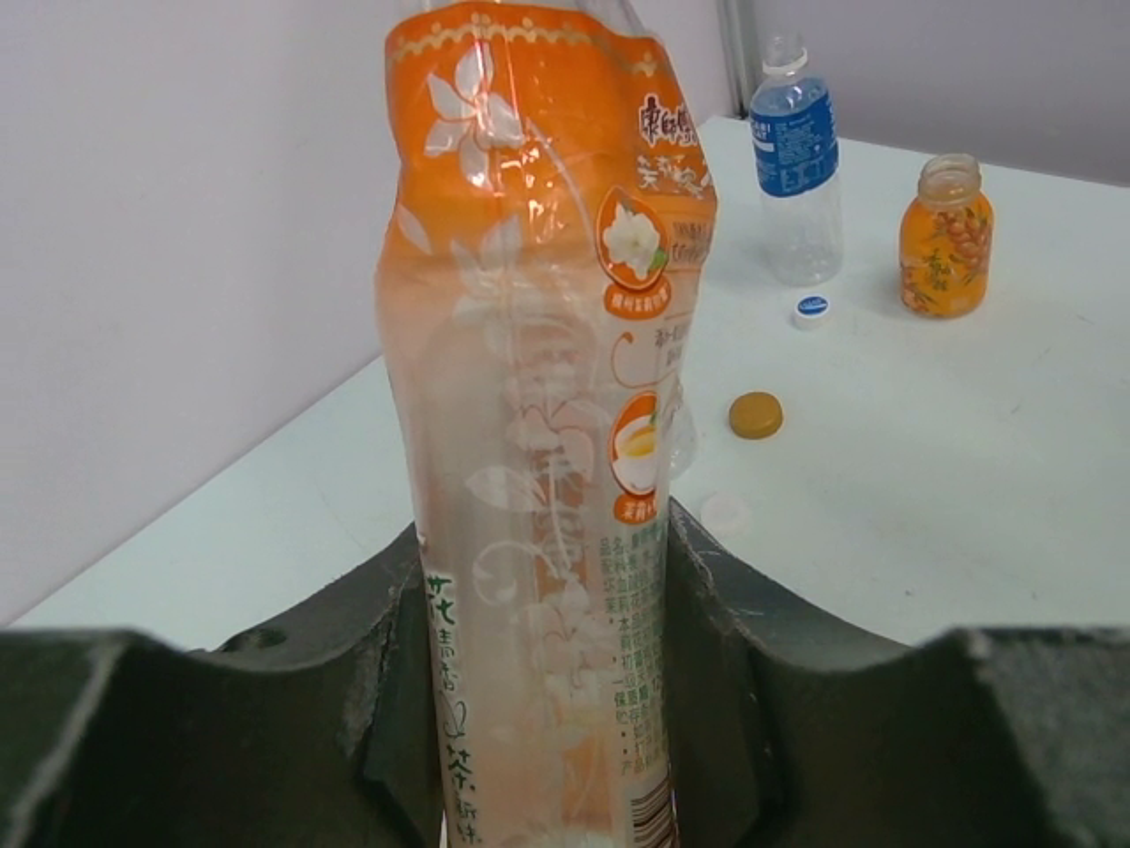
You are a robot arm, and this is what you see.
distance between the small orange bottle at <947, 221> and the small white cap at <724, 513>: 26 cm.
the small orange bottle measured length: 12 cm.
width (the blue label at <798, 151>): 6 cm.
the blue label at <798, 151> distance to camera: 53 cm.
